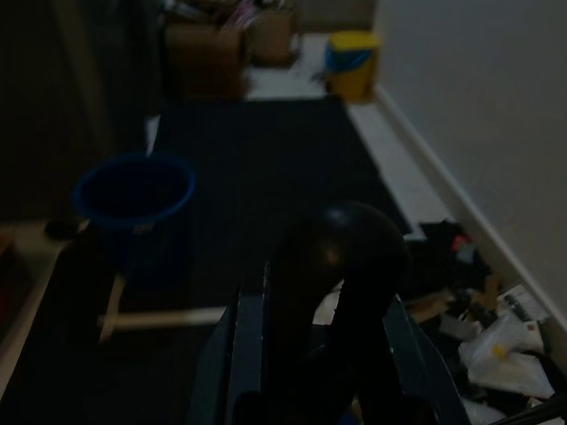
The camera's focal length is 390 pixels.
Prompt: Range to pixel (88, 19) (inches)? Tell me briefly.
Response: Pixel (88, 19) has a depth from the camera of 35.4 inches.

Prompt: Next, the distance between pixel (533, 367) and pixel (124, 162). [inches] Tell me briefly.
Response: As the crow flies, pixel (533, 367) to pixel (124, 162) is 42.2 inches.

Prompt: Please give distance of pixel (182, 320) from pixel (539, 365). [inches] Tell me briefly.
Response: The direct distance between pixel (182, 320) and pixel (539, 365) works out to 32.3 inches.

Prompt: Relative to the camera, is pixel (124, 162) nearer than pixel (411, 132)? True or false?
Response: True.

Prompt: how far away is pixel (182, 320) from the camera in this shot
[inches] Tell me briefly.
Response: In this image, the depth of pixel (182, 320) is roughly 36.3 inches.

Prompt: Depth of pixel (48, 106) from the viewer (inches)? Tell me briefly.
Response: Pixel (48, 106) has a depth from the camera of 36.4 inches.

